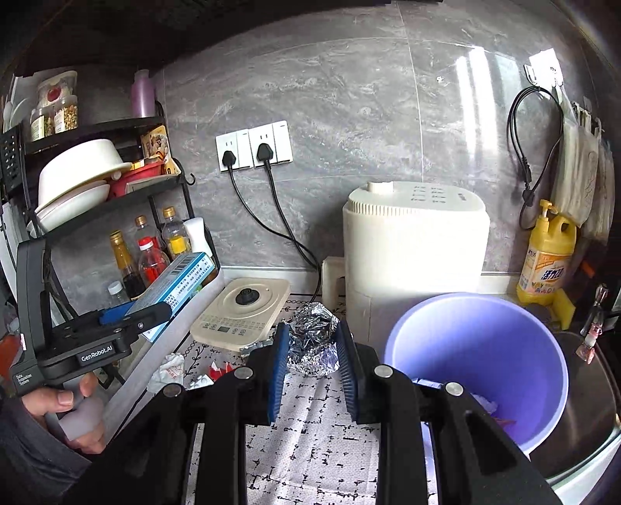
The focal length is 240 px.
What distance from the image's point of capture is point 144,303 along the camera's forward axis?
0.196m

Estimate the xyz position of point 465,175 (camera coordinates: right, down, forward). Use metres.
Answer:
(0.309, -0.182, 0.379)

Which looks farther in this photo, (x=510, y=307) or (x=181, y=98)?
(x=181, y=98)

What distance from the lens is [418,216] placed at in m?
0.230

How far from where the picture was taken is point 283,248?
0.565m

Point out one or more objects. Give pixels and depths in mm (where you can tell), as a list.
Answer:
- crumpled foil ball (313, 342)
- round purple plastic bin (477, 350): 234 mm

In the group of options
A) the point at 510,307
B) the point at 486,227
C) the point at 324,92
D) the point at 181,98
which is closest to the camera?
the point at 510,307

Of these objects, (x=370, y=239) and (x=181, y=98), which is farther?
(x=181, y=98)

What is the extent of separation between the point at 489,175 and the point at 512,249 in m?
0.189

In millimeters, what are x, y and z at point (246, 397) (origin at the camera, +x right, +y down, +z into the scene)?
(-20, 41, 65)

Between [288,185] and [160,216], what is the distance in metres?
0.418

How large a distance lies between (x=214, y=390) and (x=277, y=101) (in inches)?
19.94

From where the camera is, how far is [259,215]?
538mm

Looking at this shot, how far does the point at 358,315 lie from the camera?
339mm

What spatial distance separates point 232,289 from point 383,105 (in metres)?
0.532

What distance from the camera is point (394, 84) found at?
0.332 m

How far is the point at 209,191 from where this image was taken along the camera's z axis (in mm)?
536

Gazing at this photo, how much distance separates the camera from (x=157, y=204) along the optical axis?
0.582 meters
